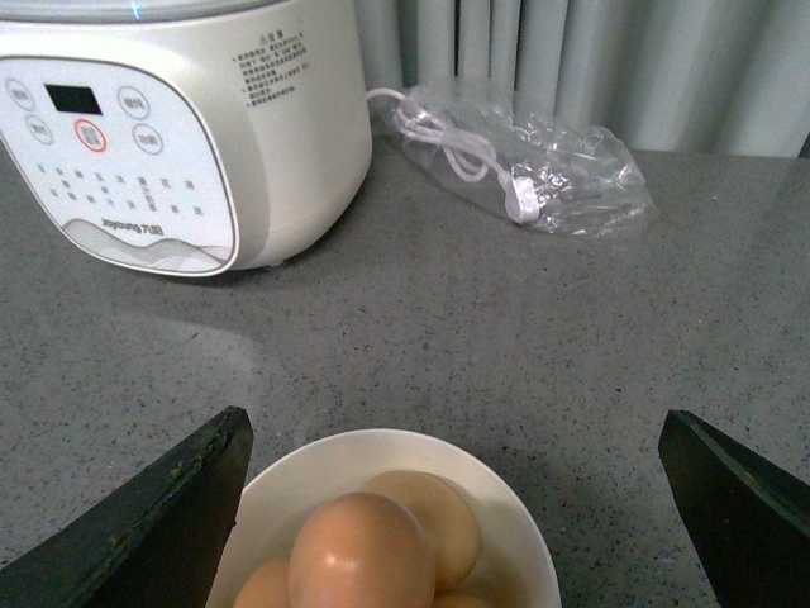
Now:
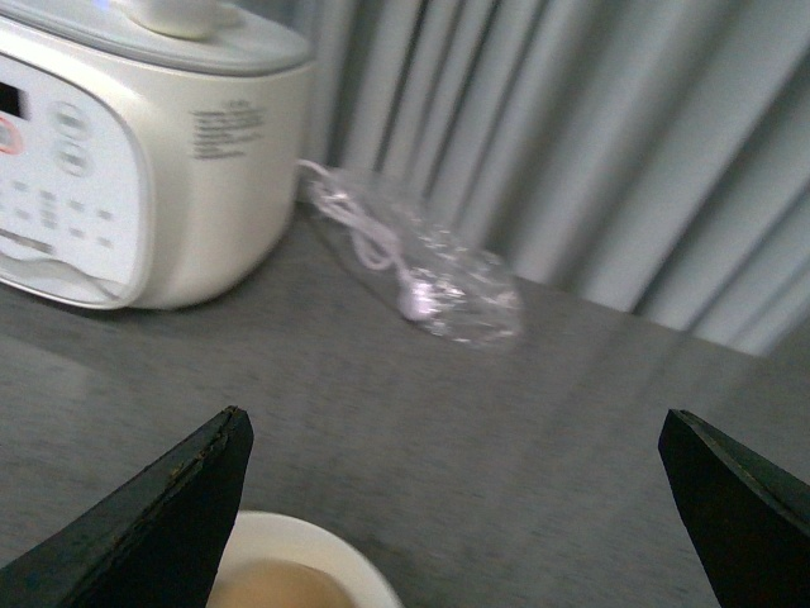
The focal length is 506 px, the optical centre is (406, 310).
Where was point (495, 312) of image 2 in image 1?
[612, 192]
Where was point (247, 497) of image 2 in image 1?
[374, 421]
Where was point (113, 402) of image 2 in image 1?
[244, 355]
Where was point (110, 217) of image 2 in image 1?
[195, 185]
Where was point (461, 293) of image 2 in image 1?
[567, 179]
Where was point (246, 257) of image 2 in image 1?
[334, 197]
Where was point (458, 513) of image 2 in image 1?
[598, 410]
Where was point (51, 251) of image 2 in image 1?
[161, 231]
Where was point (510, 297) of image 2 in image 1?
[627, 170]
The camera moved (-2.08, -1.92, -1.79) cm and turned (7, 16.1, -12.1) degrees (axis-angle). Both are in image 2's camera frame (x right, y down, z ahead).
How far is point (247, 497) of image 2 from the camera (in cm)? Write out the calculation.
Match in image 1: (374, 421)
Lens distortion: small
Corrected for the turn = (374, 421) rotated by (-7, -16.1, 12.1) degrees = (189, 472)
Disparity in x = 189 - 247 = -58 px
Pixels from centre = 189 - 406 = -217 px
Depth = (focal length × move right - pixels from centre × move ahead) / disparity = (506 × (-2.08) - (-217) × (-1.79)) / (-58) = (-1052.48 - 388.43) / (-58) = -1440.91 / (-58) = 24.8 cm
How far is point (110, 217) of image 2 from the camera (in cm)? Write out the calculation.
Match in image 1: (195, 185)
Lens distortion: small
Corrected for the turn = (195, 185) rotated by (-7, -16.1, 12.1) degrees = (43, 171)
Disparity in x = 43 - 110 = -67 px
Pixels from centre = 43 - 406 = -363 px
Depth = (focal length × move right - pixels from centre × move ahead) / disparity = (506 × (-2.08) - (-363) × (-1.79)) / (-67) = (-1052.48 - 649.77) / (-67) = -1702.25 / (-67) = 25.4 cm
